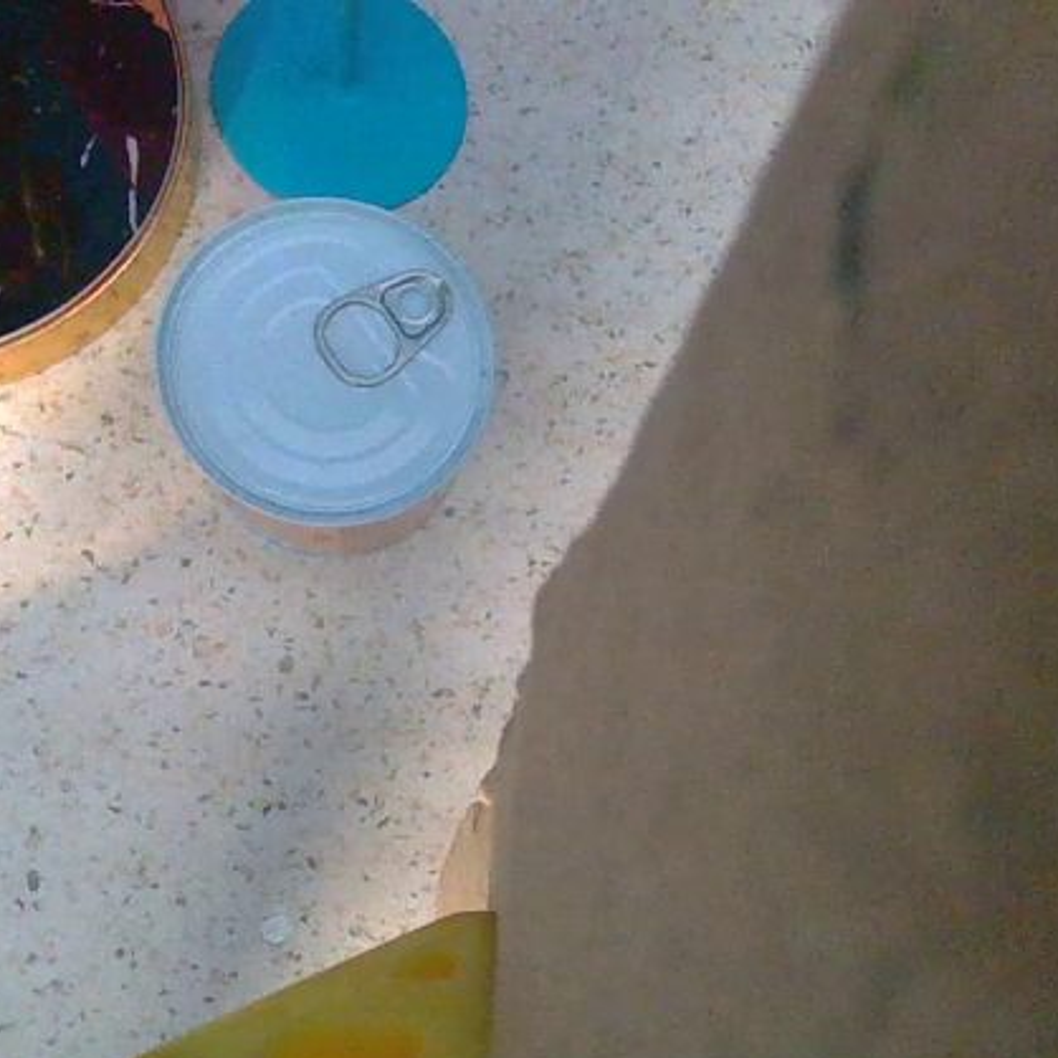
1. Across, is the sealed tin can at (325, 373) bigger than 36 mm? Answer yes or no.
Yes.
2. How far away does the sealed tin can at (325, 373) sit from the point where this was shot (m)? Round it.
0.22 m or so.
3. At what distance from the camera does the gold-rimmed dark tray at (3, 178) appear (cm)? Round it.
25 cm.
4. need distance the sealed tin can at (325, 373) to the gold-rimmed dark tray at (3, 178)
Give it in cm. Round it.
Somewhere around 11 cm.
